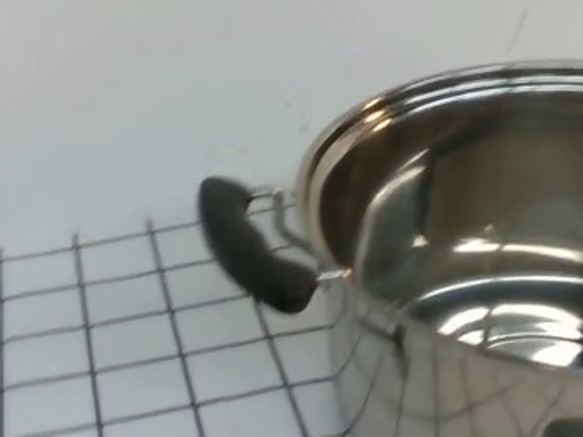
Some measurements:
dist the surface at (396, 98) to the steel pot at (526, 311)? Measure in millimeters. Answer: 137
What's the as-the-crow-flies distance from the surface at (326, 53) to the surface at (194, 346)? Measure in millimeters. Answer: 205
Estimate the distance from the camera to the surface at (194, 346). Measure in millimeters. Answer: 531
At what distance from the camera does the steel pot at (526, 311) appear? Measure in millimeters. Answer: 518
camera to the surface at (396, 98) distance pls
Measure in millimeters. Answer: 476
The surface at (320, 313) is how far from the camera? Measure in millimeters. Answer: 547
